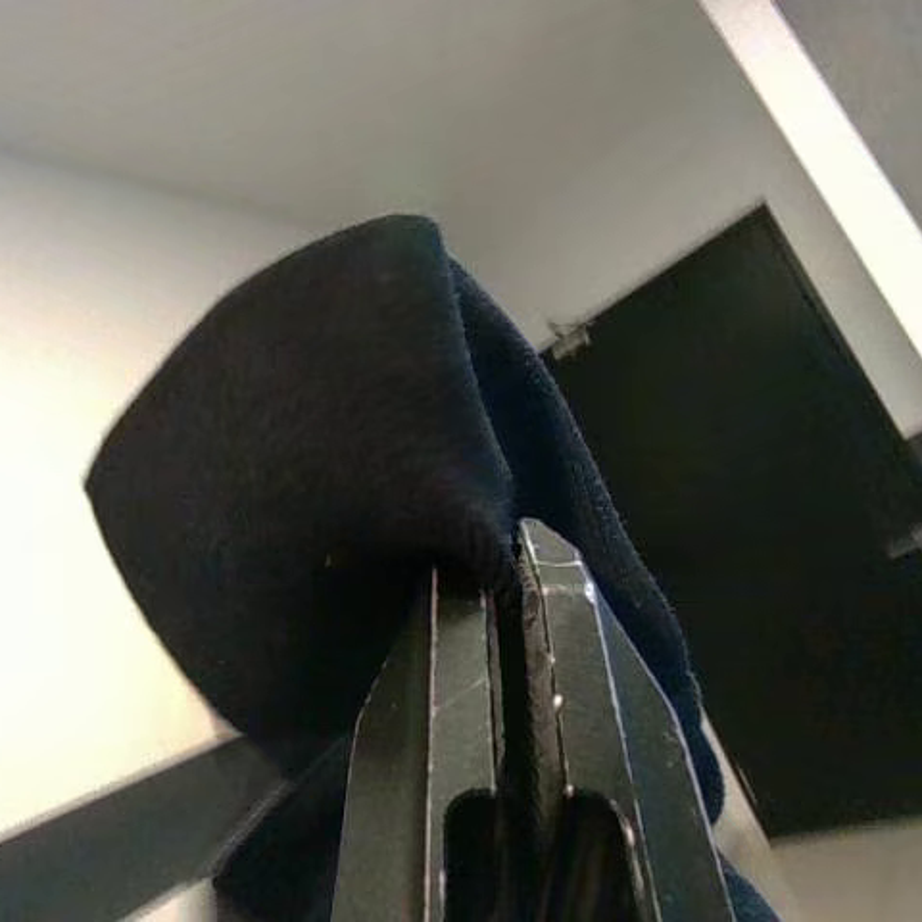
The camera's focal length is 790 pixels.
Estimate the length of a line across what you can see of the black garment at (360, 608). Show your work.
Real span ~ 6.7 cm
Edge pixels: (202, 691), (601, 485)
Apparent span = sqrt((601 - 202)**2 + (691 - 485)**2) = 449 px
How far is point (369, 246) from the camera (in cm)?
10.8
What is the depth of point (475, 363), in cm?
11.4
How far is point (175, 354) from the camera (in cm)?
11.1
